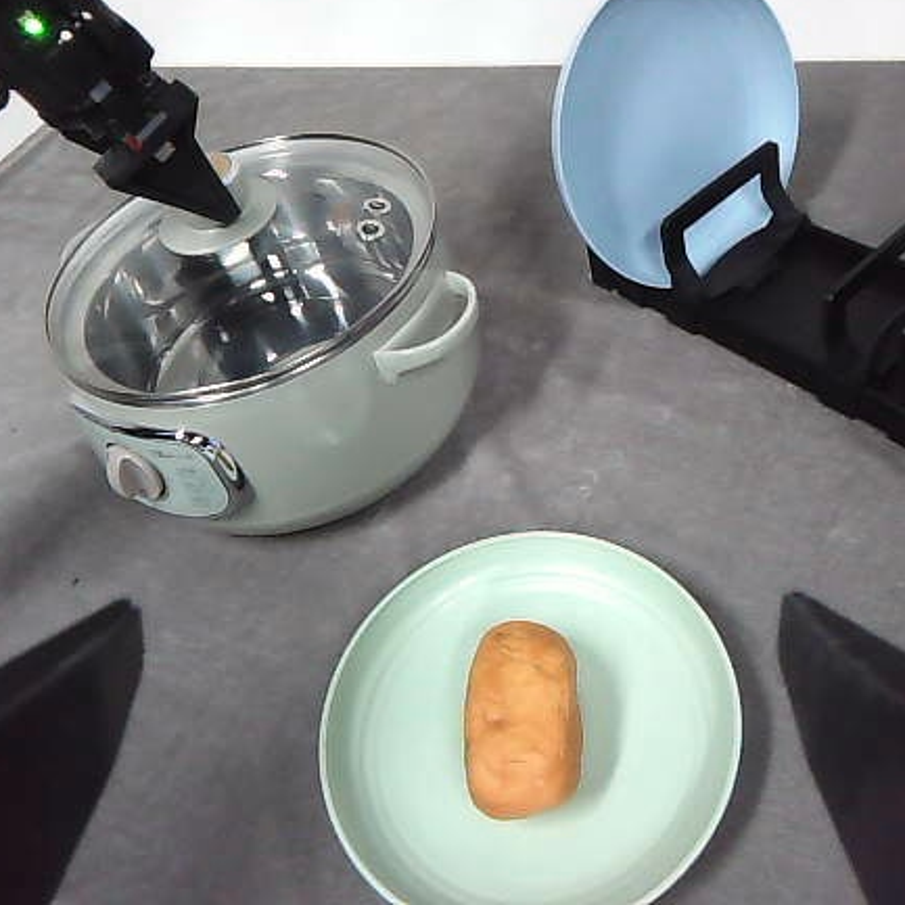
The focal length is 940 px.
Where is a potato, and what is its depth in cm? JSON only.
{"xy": [525, 720], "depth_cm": 41.4}
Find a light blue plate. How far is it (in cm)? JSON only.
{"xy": [678, 101], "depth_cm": 62.9}
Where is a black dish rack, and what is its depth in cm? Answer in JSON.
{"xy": [862, 331], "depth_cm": 57.6}
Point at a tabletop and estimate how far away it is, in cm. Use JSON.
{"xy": [653, 427], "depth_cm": 58.1}
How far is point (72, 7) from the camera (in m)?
0.427
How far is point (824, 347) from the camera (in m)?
0.561
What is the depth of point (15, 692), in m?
0.097
